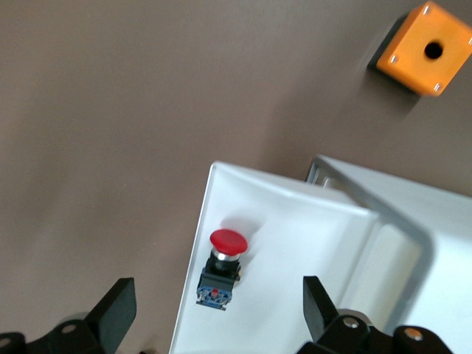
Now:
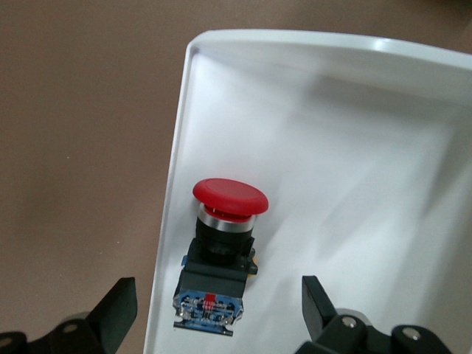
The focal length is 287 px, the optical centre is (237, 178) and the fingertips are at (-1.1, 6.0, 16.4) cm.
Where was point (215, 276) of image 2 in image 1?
[218, 280]
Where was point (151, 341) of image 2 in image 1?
[182, 310]
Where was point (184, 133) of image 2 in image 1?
[207, 205]
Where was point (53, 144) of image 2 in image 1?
[115, 176]
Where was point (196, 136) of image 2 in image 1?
[213, 207]
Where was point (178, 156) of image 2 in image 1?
[203, 216]
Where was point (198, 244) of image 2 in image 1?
[211, 263]
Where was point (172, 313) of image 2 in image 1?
[196, 296]
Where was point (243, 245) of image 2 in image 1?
[233, 266]
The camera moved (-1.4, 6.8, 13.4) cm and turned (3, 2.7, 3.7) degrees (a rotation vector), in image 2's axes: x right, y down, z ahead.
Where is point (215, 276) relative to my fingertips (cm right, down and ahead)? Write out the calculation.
Match in image 1: (218, 280)
Lens distortion: small
Corrected for the turn = (218, 280) rotated by (-3, -2.7, -3.7) degrees = (211, 299)
Shift in y = 299 - 276 = 23 px
Pixels from centre = 299 - 178 = 121 px
Depth = (focal length × move down - pixels from centre × move ahead) / shift = (287 × 6.8 - 121 × 13.4) / 23 = (1951.6 - 1621.4) / 23 = 330.2 / 23 = 14.4 cm
Right of the camera = (x - centre x) × depth / focal length = (215 - 237) × 14.4 / 287 = -1.1 cm
Down from the camera = (y - centre y) × depth / focal length = (276 - 178) × 14.4 / 287 = 4.9 cm
Offset = (right, down, depth) - fingertips = (-1.1, 4.9, 14.4) - (-1.1, 6.0, 16.4) = (0.0, -1.1, -2.0) cm
If I closed now, would that point be between the fingertips? maybe
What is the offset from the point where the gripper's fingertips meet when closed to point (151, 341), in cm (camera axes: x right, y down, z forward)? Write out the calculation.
Match in image 1: (182, 310)
Lens distortion: small, but there's too little parallax to triangulate reliably
Depth ≈ 18.1 cm
Right of the camera = (x - centre x) × depth / focal length = (151 - 237) × 18.1 / 287 = -5.4 cm
Down from the camera = (y - centre y) × depth / focal length = (341 - 178) × 18.1 / 287 = 10.3 cm
Offset = (right, down, depth) - fingertips = (-5.4, 10.3, 18.1) - (-1.1, 6.0, 16.4) = (-4.3, 4.3, 1.7) cm
If I closed now, would that point be between the fingertips? no
